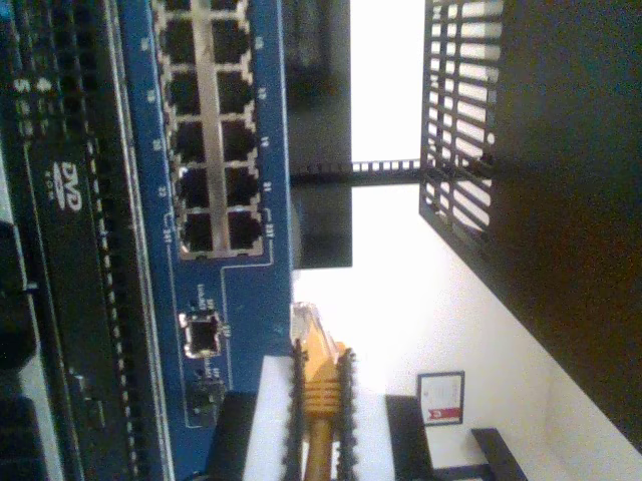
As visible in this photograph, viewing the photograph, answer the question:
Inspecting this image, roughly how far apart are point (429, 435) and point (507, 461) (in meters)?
0.469

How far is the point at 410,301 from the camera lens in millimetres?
3130

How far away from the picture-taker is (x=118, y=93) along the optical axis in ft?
0.566

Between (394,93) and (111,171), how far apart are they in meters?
1.296

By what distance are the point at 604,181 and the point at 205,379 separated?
0.671ft

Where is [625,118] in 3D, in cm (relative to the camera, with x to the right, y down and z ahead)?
(13.1, -5.3, 27.3)

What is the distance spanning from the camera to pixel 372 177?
95.2cm

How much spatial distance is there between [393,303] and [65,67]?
3009 mm

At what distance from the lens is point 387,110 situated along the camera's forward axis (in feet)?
4.695

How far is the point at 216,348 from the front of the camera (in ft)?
0.678

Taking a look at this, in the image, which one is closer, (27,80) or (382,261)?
(27,80)

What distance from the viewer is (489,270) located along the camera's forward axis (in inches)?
17.80

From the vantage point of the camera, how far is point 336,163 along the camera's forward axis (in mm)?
947

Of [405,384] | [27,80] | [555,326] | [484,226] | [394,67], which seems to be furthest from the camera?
[405,384]

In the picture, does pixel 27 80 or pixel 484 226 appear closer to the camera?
pixel 27 80

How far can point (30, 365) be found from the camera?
7.37 inches

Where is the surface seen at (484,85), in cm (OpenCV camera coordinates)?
(11.3, -11.2, 44.7)
